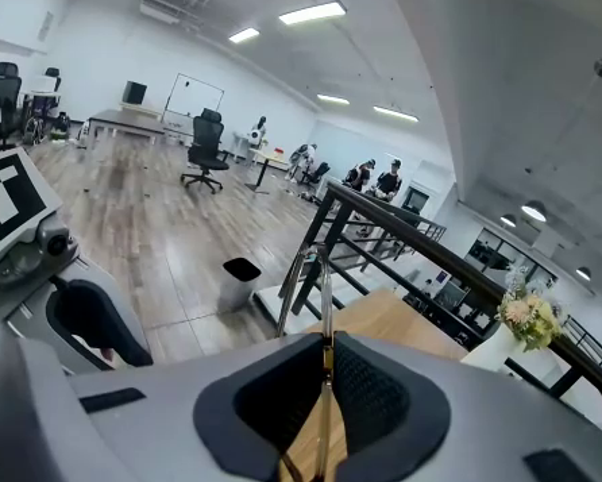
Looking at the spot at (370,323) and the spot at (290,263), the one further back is the spot at (290,263).
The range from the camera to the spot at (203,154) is 2.86 m.
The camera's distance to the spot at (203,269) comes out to 1.61 m.
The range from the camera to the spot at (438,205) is 4.27 m.
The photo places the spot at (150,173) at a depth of 2.68 m.
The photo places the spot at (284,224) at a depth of 3.10 m.
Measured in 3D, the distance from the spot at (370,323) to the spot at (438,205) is 4.97 m.
